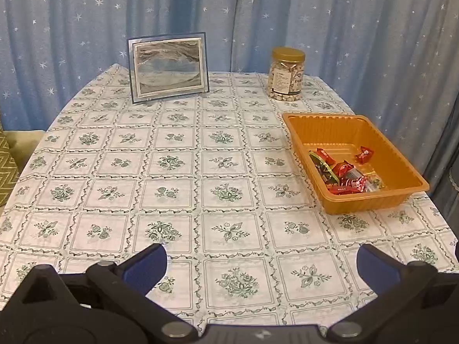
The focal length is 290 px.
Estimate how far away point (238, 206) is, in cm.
47.1
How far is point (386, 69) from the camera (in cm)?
105.7
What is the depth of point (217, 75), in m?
0.940
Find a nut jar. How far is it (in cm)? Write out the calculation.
Position in the image: (287, 73)
Endpoints: (269, 72), (303, 76)
Span in the image = sqrt((303 - 269)**2 + (76 - 72)**2) = 34 px
True span ~ 9.6 cm
Depth = focal length * true span / span in the image = 290 * 9.6 / 34 = 81.9 cm
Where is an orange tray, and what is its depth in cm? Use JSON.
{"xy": [405, 167], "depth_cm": 51.1}
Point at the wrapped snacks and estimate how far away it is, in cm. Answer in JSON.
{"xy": [342, 172], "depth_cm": 52.5}
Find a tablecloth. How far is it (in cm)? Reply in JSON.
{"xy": [176, 178], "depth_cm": 50.5}
